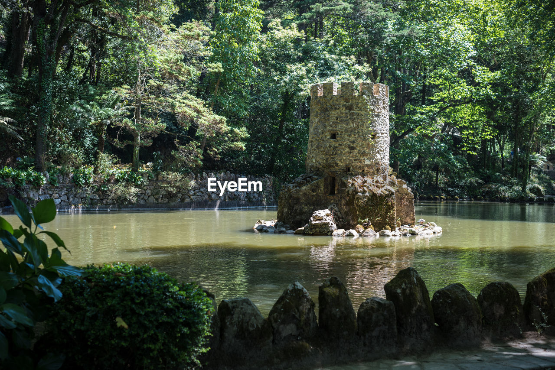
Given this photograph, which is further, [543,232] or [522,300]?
[543,232]

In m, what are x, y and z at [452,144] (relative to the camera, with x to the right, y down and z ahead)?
(16.23, -3.79, 43.41)

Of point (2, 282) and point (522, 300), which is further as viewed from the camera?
point (522, 300)

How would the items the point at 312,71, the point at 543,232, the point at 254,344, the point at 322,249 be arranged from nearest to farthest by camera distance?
the point at 254,344 → the point at 322,249 → the point at 543,232 → the point at 312,71

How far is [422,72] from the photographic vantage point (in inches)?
1359

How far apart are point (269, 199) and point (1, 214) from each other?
15553mm

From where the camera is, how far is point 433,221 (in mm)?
19531

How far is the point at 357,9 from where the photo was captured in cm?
3278

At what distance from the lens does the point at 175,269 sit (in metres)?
8.73

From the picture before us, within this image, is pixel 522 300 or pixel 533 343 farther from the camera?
pixel 522 300

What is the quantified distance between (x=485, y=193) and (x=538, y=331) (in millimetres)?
38424

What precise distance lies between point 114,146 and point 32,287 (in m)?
29.6

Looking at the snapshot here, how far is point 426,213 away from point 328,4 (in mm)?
17220

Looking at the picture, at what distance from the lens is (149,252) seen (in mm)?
10742

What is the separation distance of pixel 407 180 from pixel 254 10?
1989 centimetres

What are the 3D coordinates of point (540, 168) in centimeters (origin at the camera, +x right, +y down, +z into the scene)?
(2573, -159, 4591)

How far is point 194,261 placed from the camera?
9.70 metres

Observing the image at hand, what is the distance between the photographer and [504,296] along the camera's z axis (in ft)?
15.2

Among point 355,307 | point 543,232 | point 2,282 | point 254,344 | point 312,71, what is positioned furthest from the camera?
point 312,71

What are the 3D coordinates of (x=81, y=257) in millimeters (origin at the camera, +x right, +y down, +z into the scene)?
(-4000, 1484, 9586)

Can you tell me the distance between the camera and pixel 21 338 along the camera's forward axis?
294 centimetres

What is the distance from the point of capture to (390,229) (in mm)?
15578

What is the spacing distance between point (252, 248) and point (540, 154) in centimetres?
4891
